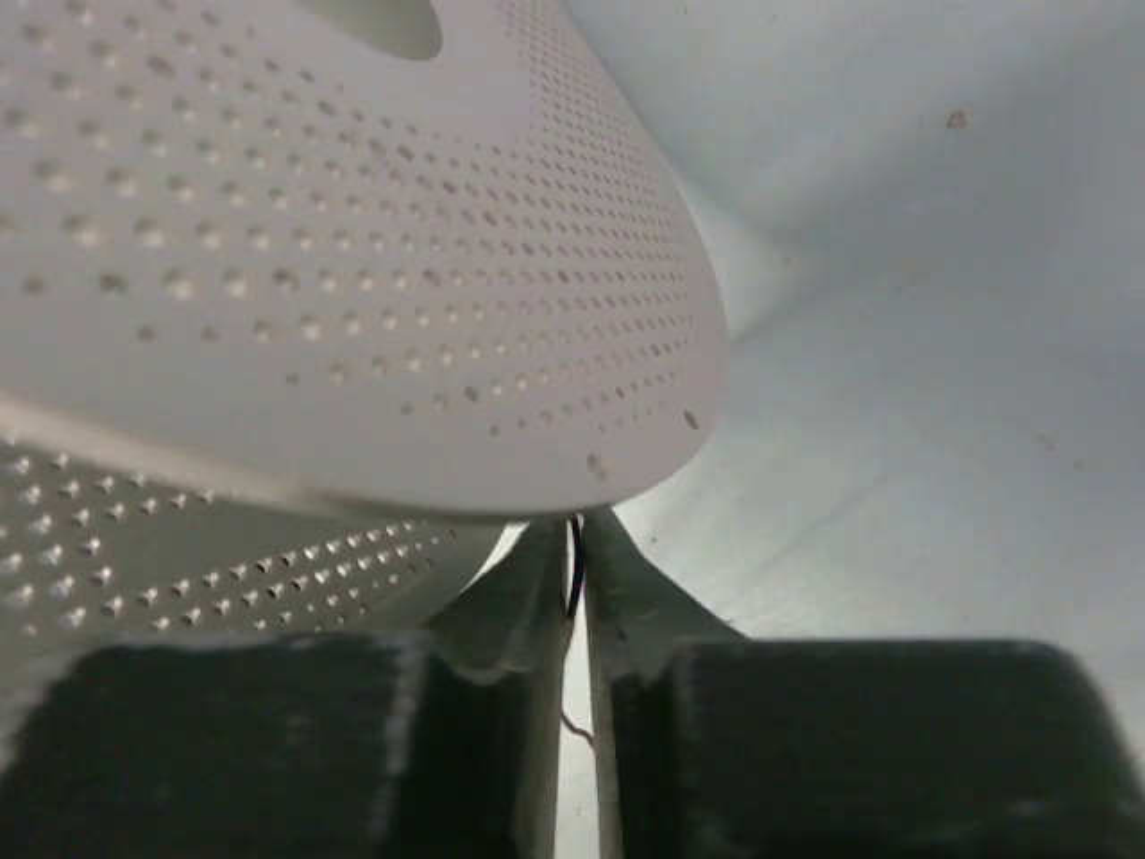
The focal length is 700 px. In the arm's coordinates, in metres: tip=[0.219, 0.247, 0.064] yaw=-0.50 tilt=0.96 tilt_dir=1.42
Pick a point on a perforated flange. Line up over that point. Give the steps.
Perforated flange: pixel (360, 267)
Where the gripper would land: (657, 480)
Offset right in the picture ~ 0.019 m (as if seen from straight overhead; perspective puts the point's pixel left of the landing spot)
Offset up in the picture ~ 0.032 m
Picture right, in the arm's axes = (cos(yaw), sin(yaw)) = (cos(-0.50), sin(-0.50)) = (0.878, -0.479)
Picture up, in the arm's axes = (-sin(yaw), cos(yaw)) = (0.479, 0.878)
Move = offset right * picture right + offset up * picture up = 0.019 * (0.878, -0.479) + 0.032 * (0.479, 0.878) = (0.032, 0.019) m
New position = tip + move = (0.219, 0.247) + (0.032, 0.019) = (0.251, 0.266) m
Distance to move = sqrt(0.032**2 + 0.019**2) = 0.037 m
Lined up before moving (within 0.02 m)? 0.037 >= 0.02, so no
